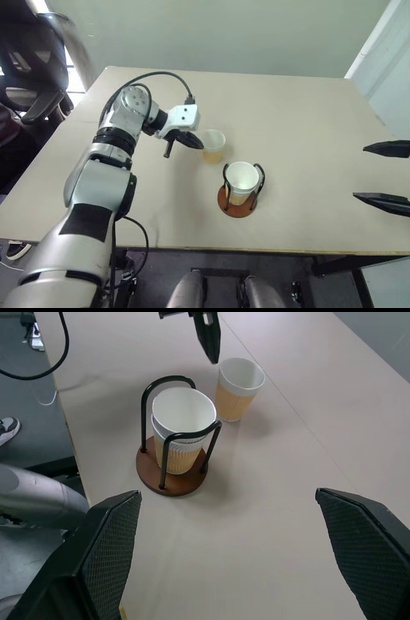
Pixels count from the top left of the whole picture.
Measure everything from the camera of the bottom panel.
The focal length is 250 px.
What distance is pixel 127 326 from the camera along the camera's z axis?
1.687ft

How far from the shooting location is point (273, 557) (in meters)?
0.340

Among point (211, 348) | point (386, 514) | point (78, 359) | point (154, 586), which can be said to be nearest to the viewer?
point (386, 514)

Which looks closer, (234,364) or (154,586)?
(154,586)

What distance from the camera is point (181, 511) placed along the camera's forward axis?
346 millimetres

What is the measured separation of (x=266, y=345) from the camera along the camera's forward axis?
0.589m

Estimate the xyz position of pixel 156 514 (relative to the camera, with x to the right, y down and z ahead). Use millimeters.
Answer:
(-60, 65, 337)

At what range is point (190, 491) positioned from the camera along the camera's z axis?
1.173 ft

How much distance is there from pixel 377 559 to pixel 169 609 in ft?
0.881

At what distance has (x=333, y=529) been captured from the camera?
0.302 ft

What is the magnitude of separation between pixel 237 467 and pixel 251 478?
0.028 m

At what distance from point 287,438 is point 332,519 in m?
0.386

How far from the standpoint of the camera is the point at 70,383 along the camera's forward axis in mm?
414

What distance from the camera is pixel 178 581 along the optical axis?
0.301 meters

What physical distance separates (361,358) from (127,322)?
23.28 inches

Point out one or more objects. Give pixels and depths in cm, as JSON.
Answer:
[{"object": "cup", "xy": [183, 415], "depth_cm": 29.5}]

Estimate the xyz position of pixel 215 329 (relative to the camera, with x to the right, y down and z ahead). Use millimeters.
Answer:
(19, -190, 355)

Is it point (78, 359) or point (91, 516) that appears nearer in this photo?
point (91, 516)
